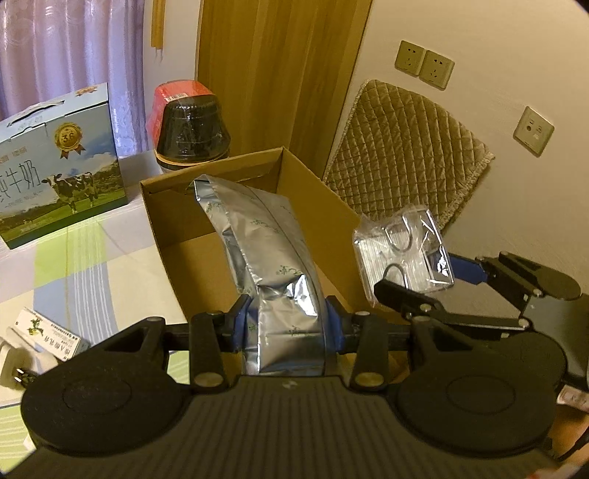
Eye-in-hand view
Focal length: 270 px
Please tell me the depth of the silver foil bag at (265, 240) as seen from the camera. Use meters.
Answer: Close to 0.130 m.
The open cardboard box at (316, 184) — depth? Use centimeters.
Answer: About 35.2 cm from the camera.
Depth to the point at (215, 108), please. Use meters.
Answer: The camera is 0.387 m from the point at (215, 108).
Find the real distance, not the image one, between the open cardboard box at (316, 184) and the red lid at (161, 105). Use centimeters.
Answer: 27.7 cm
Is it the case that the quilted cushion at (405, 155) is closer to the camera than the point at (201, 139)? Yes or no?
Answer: no
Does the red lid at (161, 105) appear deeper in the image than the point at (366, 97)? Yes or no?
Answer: no
